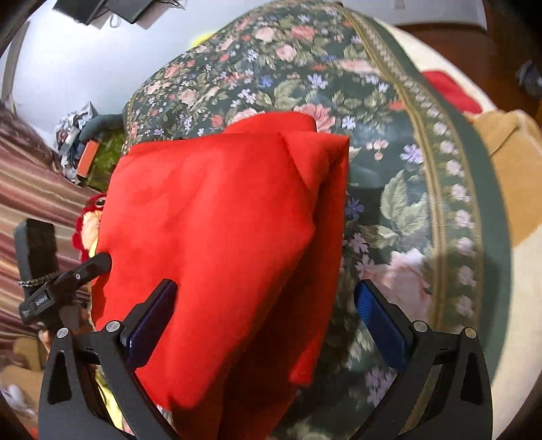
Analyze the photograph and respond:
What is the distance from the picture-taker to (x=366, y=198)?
0.141 metres

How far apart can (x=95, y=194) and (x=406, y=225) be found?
2.071m

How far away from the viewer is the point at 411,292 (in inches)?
4.05

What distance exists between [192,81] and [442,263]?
0.572m

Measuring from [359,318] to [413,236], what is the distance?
0.213 ft

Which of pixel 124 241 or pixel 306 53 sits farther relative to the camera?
pixel 306 53

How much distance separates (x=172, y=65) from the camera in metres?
0.458

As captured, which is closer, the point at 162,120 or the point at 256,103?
the point at 256,103

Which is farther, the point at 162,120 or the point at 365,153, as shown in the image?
the point at 162,120

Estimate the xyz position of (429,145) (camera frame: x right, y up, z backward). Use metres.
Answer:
(0.125, 0.059, -0.113)

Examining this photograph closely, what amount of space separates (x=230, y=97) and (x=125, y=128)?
0.508m

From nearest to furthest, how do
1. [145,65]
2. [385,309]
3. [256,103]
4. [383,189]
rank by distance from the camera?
[385,309] < [383,189] < [256,103] < [145,65]

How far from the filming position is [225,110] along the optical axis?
0.222 m

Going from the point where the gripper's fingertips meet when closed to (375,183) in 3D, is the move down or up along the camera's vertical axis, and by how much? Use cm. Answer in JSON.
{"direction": "up", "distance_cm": 6.7}

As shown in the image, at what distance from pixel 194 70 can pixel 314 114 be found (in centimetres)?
45.0

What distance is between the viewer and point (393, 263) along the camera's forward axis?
0.382ft

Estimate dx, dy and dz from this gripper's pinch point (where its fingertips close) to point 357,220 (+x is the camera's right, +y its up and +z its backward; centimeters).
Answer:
(6.6, 3.8, -1.1)

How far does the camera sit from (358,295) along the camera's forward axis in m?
0.101

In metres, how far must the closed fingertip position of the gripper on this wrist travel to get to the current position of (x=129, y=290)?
0.111

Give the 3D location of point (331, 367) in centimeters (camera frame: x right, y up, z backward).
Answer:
(4.1, -8.9, -10.2)

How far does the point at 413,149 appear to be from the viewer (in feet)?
0.399

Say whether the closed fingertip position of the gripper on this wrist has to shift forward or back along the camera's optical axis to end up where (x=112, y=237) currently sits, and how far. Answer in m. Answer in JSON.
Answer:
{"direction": "forward", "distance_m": 0.026}

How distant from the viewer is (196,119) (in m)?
0.256

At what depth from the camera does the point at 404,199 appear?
0.403 ft

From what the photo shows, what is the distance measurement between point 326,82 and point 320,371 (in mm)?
258

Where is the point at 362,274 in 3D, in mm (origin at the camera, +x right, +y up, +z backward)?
(64, -33, -124)

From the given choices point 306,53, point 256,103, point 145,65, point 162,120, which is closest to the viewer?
point 256,103
